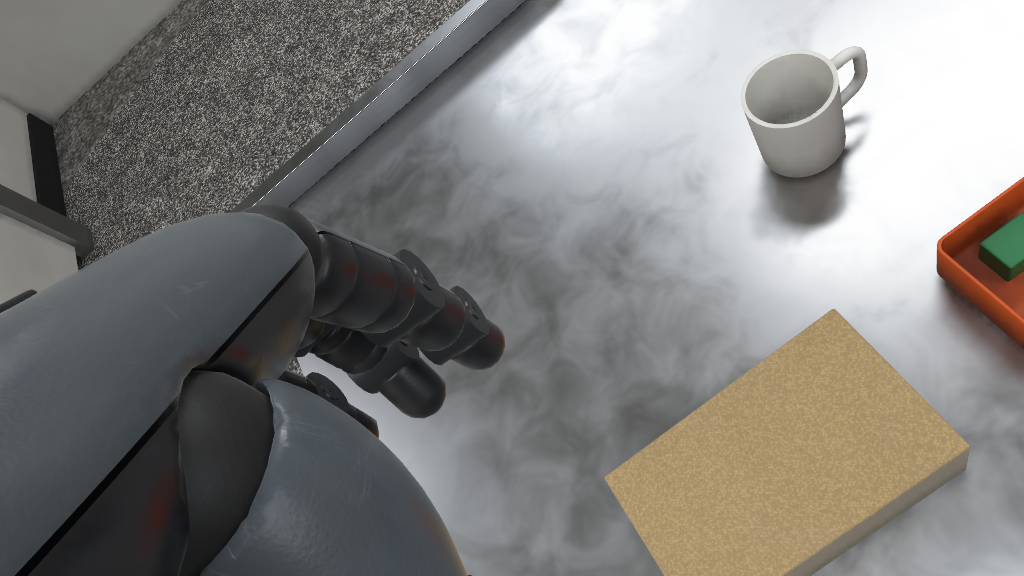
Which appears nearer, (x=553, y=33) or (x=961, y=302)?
(x=961, y=302)

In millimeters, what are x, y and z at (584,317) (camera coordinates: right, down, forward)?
(73, 30, 749)

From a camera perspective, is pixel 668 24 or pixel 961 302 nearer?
pixel 961 302

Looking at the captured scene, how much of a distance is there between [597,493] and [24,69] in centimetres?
356.3

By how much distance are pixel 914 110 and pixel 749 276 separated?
0.688 feet

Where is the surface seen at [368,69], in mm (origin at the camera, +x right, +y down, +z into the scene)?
(-484, -736, 2512)

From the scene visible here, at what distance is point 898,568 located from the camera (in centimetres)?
54.6

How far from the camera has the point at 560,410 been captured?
0.721m

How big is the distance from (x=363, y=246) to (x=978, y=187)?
2.082 feet

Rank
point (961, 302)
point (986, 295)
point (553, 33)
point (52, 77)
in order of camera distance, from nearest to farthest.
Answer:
1. point (986, 295)
2. point (961, 302)
3. point (553, 33)
4. point (52, 77)

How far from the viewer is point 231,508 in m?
0.079

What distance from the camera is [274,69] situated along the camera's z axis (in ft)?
9.106

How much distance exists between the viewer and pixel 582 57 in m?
0.888

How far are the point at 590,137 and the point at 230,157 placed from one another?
85.56 inches

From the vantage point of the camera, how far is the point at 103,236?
287.0 centimetres

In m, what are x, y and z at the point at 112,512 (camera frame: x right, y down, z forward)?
(-0.035, 0.019, 0.064)

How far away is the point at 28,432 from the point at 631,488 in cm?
55.1

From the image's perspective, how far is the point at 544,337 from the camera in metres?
0.761

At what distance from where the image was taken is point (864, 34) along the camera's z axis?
0.728 metres

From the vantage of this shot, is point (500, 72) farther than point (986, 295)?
Yes

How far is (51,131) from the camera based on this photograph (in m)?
3.403

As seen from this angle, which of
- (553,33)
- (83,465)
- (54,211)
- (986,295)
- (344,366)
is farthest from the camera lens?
(54,211)
